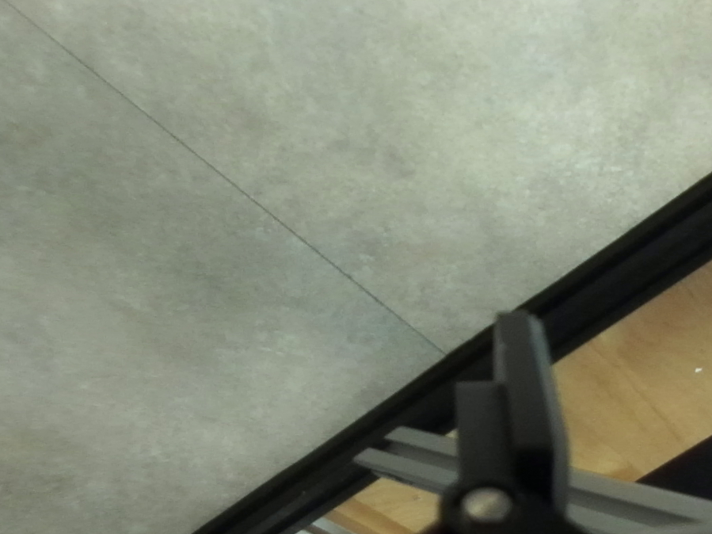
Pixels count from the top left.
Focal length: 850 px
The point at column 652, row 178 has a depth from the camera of 0.299 metres.
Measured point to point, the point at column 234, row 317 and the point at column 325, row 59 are 0.105 metres apart.
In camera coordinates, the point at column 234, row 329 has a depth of 0.324 metres.
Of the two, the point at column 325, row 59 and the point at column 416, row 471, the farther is the point at column 416, row 471.
